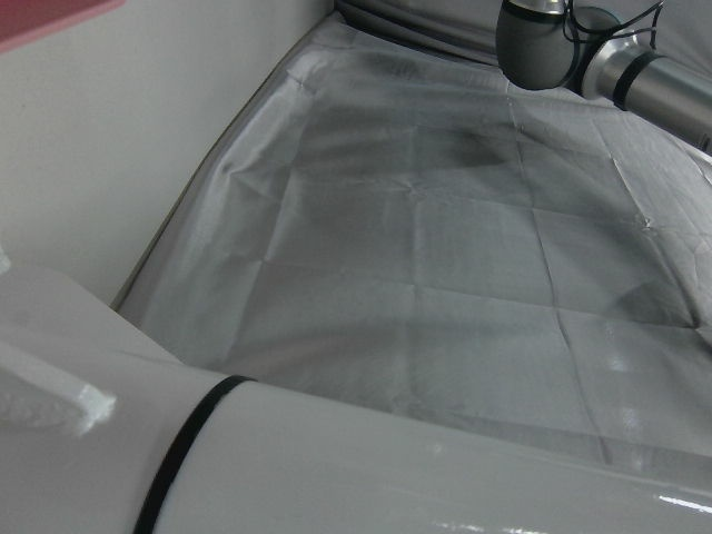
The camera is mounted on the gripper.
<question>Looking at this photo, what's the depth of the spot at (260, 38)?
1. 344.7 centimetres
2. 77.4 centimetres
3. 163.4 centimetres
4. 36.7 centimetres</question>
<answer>2.</answer>
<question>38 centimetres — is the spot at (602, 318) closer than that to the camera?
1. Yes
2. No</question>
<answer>2.</answer>
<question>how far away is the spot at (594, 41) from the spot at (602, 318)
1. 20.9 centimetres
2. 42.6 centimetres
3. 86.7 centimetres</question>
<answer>2.</answer>
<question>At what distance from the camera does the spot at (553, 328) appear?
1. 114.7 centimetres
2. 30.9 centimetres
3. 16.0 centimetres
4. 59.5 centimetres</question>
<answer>4.</answer>
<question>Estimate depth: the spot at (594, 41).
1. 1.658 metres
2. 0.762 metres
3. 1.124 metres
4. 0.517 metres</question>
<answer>2.</answer>
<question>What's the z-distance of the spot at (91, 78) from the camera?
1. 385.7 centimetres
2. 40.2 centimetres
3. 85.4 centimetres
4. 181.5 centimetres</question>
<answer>2.</answer>
